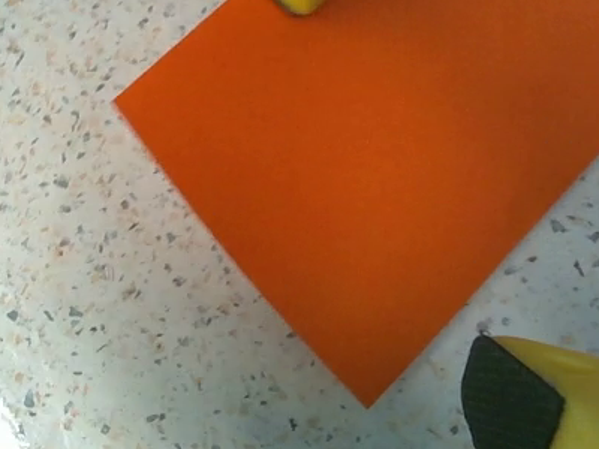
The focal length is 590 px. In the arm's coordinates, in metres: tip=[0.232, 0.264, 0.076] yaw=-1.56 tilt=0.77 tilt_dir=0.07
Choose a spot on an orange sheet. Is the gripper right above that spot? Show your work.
Orange sheet: pixel (423, 160)
Spot straight below the gripper: (236, 355)
Error right in the image ≈ 0.050 m
Error up in the image ≈ 0.048 m
Image right, in the arm's axes = (cos(yaw), sin(yaw)) = (cos(-1.56), sin(-1.56)) = (0.011, -1.000)
Image up, in the arm's axes = (-sin(yaw), cos(yaw)) = (1.000, 0.011)
Move = error right · image right + error up · image up = 0.050 · (0.011, -1.000) + 0.048 · (1.000, 0.011) = (0.049, -0.049) m
New position = tip + move = (0.232, 0.264) + (0.049, -0.049) = (0.281, 0.215) m
Length of the move = √(0.049² + (-0.049)²) = 0.069 m
Lined up (within 0.02 m)? 0.069 ≥ 0.02, so no
